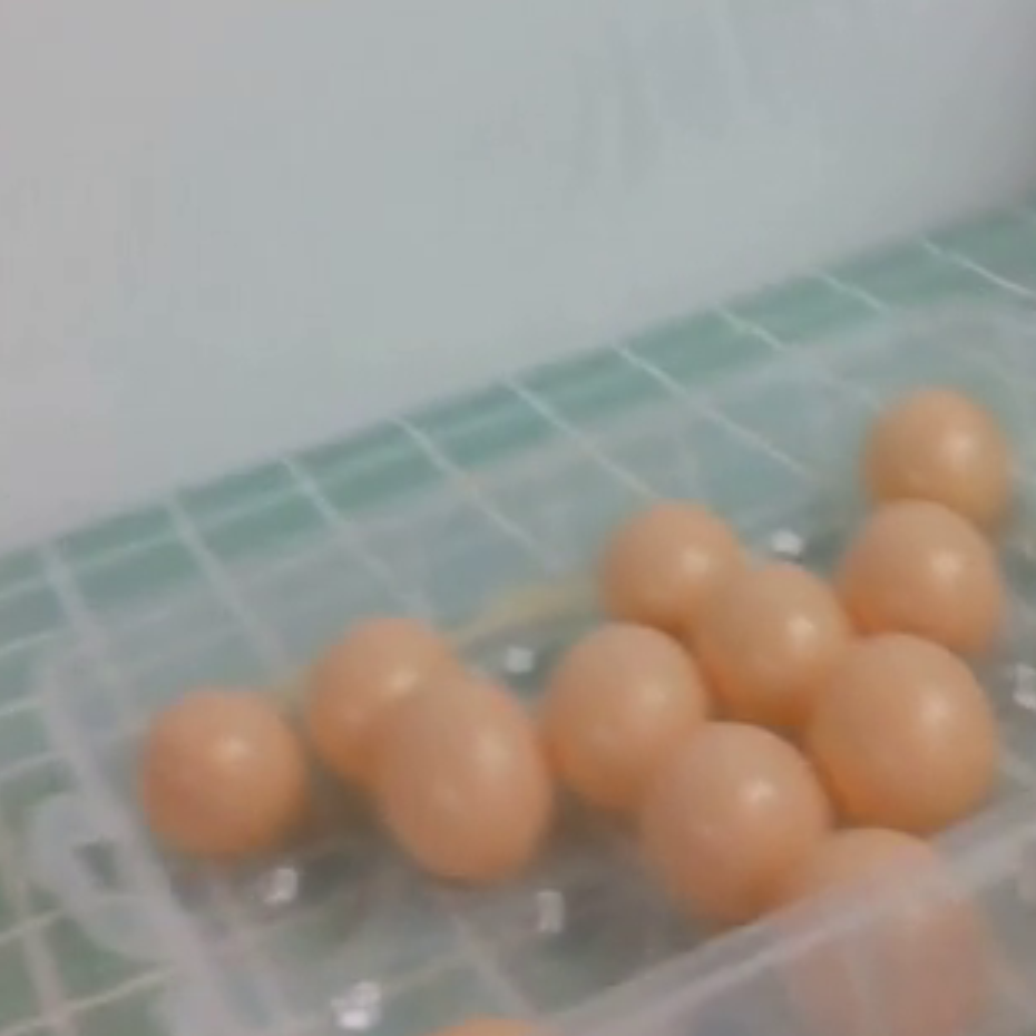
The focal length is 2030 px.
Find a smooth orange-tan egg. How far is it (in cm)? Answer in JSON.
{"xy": [917, 566], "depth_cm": 53.8}
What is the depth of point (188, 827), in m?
0.51
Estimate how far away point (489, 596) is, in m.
0.64
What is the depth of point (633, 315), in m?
0.82
